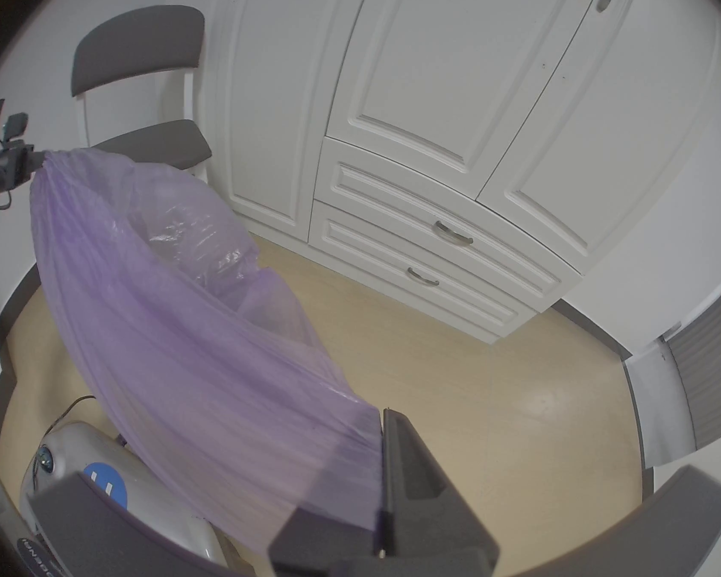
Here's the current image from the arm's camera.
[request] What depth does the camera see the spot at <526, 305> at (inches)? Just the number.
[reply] 23.5
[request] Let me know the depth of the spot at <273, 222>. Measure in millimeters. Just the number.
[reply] 737
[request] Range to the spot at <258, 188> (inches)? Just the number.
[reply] 25.8
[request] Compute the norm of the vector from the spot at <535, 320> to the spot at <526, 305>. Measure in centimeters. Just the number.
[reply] 58.1
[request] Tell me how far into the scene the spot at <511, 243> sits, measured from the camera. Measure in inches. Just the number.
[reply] 19.3
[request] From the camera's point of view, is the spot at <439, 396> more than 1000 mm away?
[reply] no
